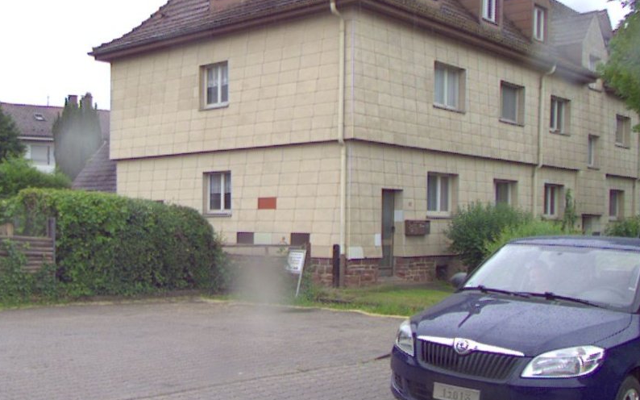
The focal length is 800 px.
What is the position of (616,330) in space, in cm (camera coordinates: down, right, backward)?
(84, 192, -580)

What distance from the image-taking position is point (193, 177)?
2084cm

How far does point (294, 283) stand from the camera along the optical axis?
17.1 meters

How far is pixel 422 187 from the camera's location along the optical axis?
67.2 ft

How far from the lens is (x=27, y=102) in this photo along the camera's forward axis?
5938cm

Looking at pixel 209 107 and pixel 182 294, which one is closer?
pixel 182 294

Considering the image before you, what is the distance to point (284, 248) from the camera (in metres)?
17.3

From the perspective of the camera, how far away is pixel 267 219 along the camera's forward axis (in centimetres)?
1935

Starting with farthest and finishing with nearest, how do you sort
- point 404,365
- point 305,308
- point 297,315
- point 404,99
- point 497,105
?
point 497,105 > point 404,99 > point 305,308 > point 297,315 > point 404,365

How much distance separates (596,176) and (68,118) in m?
21.9

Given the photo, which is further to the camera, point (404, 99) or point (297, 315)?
point (404, 99)

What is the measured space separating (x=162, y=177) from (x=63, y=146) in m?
16.4

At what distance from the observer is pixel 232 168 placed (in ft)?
66.1

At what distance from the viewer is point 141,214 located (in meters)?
16.6

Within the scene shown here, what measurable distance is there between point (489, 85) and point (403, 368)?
58.4ft

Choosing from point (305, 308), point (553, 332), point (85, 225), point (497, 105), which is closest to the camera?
point (553, 332)

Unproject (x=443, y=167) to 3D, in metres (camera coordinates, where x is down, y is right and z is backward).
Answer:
(-0.77, 2.99, -21.34)

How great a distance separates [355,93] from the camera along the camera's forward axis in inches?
706

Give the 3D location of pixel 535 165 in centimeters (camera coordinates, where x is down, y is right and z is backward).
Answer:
(-93, 623, -2587)

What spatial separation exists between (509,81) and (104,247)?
13699mm

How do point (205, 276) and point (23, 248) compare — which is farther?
point (205, 276)

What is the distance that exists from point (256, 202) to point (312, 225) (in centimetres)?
174

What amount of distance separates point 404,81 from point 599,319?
46.3 ft
